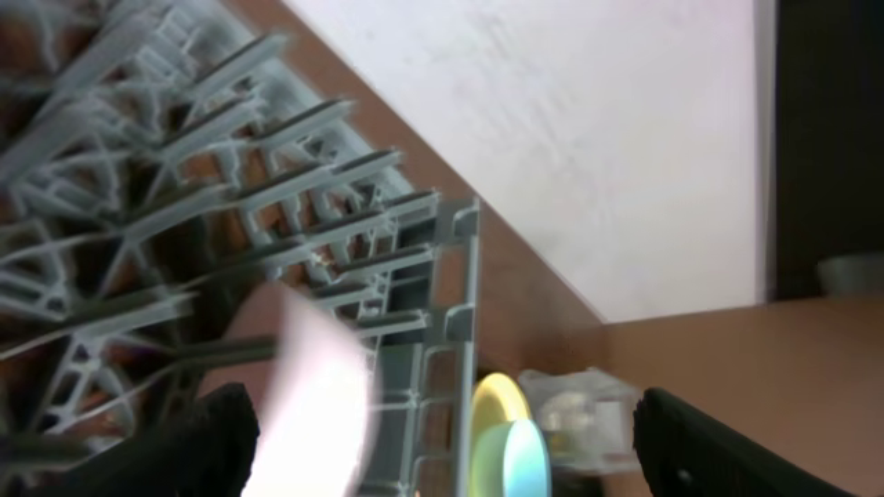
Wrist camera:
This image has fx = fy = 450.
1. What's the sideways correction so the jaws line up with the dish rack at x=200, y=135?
Left: 5.2 in.
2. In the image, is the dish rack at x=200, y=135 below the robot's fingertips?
No.
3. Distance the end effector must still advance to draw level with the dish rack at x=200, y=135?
Approximately 6.8 in.
